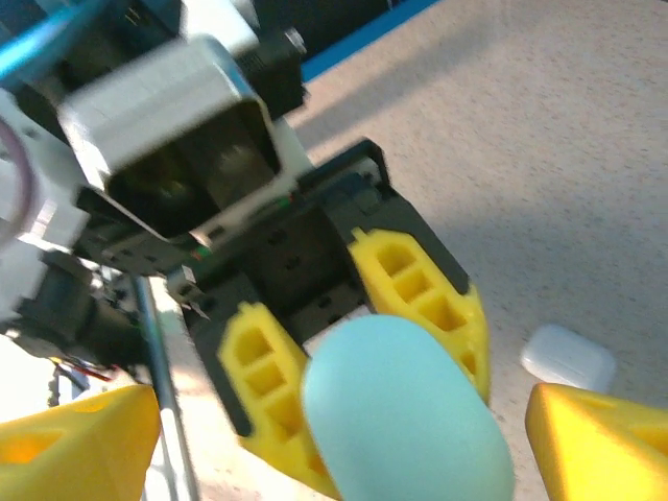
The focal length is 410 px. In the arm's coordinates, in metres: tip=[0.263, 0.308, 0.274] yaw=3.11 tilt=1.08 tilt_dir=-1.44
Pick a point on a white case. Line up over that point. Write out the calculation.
White case: at (567, 355)
Going straight down, the gripper lands at: (344, 408)
Offset right in the picture ≈ 0.103 m
Offset up in the picture ≈ 0.083 m
Picture right, in the arm's axes = (cos(yaw), sin(yaw)) = (cos(3.11), sin(3.11)) = (-1.000, 0.032)
Picture up, in the arm's axes = (-sin(yaw), cos(yaw)) = (-0.032, -1.000)
Move = offset right × picture right + offset up × picture up = 0.103 × (-1.000, 0.032) + 0.083 × (-0.032, -1.000) = (-0.106, -0.080) m
Goal = tip + move = (0.263, 0.308) + (-0.106, -0.080) = (0.157, 0.228) m
Length of the move = √((-0.106)² + (-0.080)²) = 0.133 m
Lined up before moving (within 0.02 m)? 0.133 ≥ 0.02, so no
